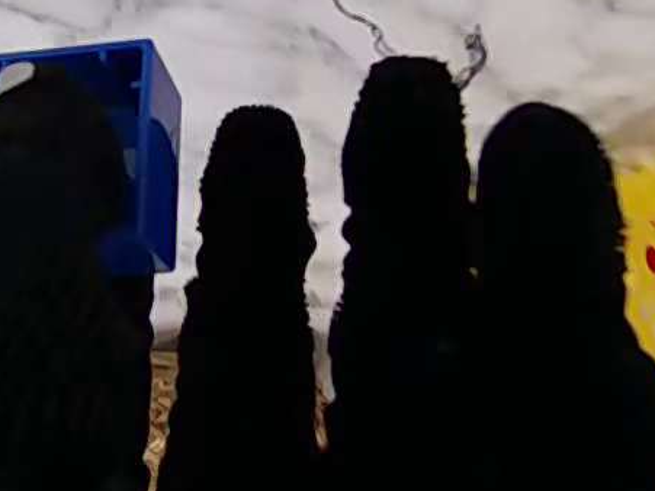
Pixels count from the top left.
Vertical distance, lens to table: 11 centimetres
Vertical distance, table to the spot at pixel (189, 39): 0 centimetres
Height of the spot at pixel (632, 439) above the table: 10 centimetres
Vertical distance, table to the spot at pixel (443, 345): 8 centimetres
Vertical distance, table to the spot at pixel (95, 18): 0 centimetres
